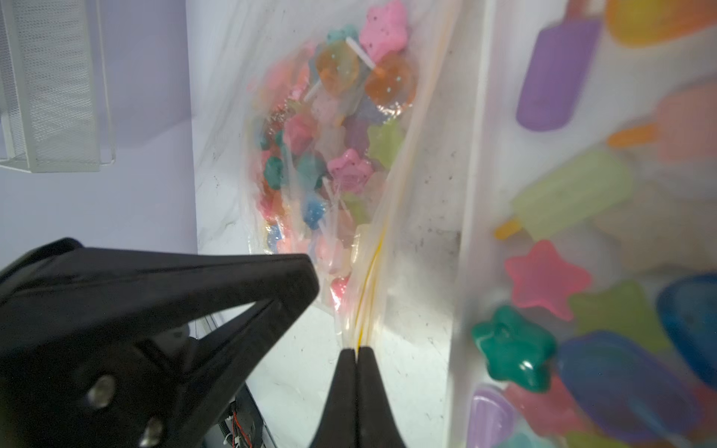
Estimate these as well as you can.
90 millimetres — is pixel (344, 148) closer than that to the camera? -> No
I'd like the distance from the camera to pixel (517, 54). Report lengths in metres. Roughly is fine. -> Maybe 0.08 metres.
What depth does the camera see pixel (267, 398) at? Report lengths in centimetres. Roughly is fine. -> Somewhere near 29 centimetres.
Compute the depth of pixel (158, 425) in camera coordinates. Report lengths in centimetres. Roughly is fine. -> Estimated at 8 centimetres.
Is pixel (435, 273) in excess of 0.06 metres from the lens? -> Yes
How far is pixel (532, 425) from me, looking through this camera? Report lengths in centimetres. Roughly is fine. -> The depth is 8 centimetres.
